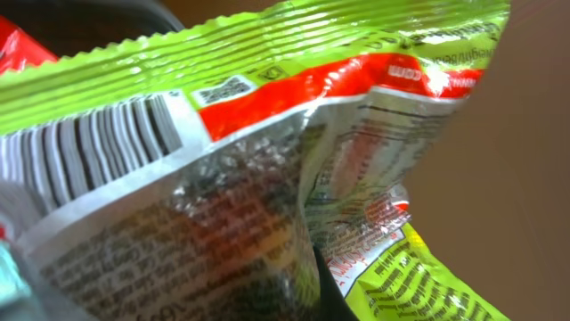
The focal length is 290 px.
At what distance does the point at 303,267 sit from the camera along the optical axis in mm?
71

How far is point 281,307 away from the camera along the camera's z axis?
0.200 ft

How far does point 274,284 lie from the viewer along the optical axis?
0.225 ft

